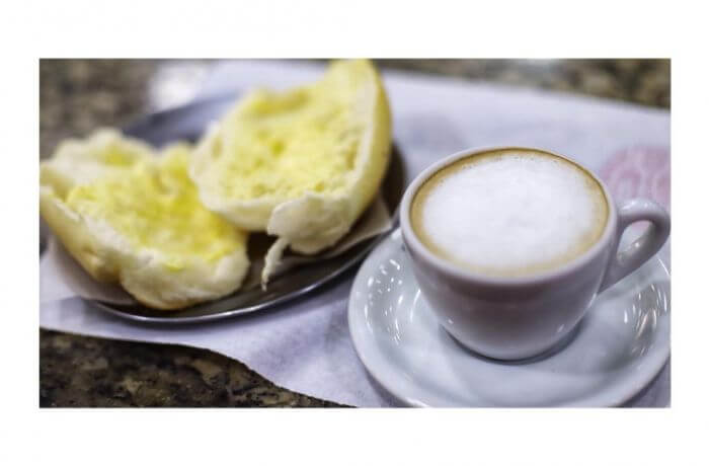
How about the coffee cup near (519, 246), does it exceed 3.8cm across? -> yes
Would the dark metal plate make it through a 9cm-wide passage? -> no
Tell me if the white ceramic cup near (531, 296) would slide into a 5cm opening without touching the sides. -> no
